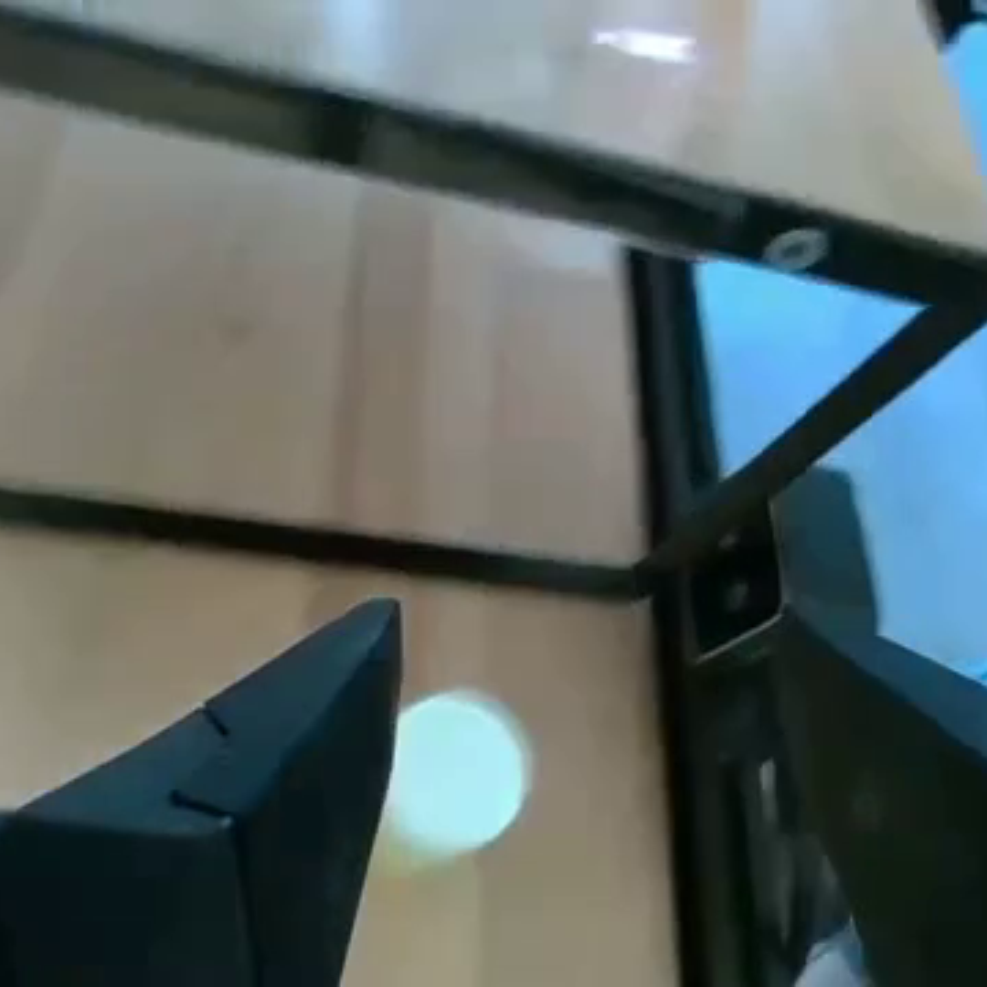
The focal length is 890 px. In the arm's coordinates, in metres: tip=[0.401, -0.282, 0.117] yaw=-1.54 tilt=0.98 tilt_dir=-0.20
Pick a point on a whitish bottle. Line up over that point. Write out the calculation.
Whitish bottle: at (442, 763)
Spot straight below the gripper: (467, 780)
Gap right in the picture ≈ -0.004 m
Gap up in the picture ≈ 0.002 m
Picture right, in the arm's axes = (cos(yaw), sin(yaw)) = (cos(-1.54), sin(-1.54)) = (0.031, -1.000)
Picture up, in the arm's axes = (-sin(yaw), cos(yaw)) = (1.000, 0.031)
Move = gap right × picture right + gap up × picture up = -0.004 × (0.031, -1.000) + 0.002 × (1.000, 0.031) = (0.002, 0.004) m
Target = tip + move = (0.401, -0.282) + (0.002, 0.004) = (0.403, -0.278) m
Distance to move = √(0.002² + 0.004²) = 0.004 m
Lined up already (within 0.02 m)? 0.004 < 0.02, so yes
